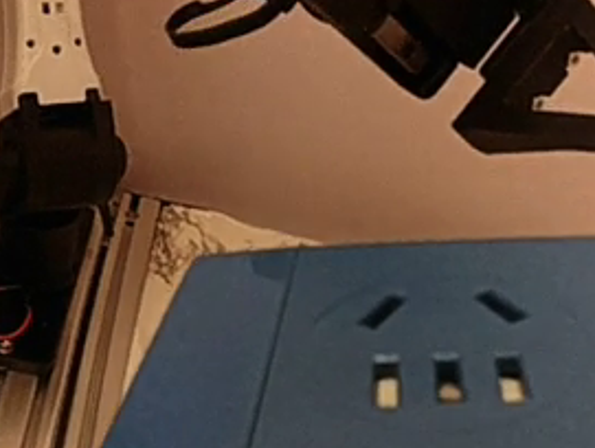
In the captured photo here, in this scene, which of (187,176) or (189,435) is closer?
(189,435)

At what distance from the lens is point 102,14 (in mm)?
669

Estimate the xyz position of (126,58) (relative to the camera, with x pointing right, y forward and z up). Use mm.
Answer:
(-162, 694, 157)

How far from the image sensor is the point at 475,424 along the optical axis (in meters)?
0.07

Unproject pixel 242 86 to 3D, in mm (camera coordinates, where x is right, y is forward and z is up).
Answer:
(-54, 722, 132)

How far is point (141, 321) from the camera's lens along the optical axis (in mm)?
567

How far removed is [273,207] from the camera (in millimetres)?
795

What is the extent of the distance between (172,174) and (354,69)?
8.26 inches

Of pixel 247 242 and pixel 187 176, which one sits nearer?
pixel 247 242

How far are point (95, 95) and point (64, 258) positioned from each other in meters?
0.12

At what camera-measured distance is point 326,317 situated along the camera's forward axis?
0.280 ft

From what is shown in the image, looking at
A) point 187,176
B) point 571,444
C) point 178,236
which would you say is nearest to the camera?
point 571,444

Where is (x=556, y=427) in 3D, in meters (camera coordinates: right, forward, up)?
(0.023, 0.064, -0.018)

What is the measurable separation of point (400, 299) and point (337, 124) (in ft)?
2.20

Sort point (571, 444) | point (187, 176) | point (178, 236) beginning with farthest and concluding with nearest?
point (187, 176) → point (178, 236) → point (571, 444)

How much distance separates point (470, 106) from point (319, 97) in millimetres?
490

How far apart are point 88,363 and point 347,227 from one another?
373 millimetres

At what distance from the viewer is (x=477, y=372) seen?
0.238ft

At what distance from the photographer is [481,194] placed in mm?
804

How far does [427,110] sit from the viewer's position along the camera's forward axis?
2.447ft

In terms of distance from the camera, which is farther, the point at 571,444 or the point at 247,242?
the point at 247,242

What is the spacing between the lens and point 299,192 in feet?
2.58

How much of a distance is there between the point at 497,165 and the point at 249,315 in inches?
28.93
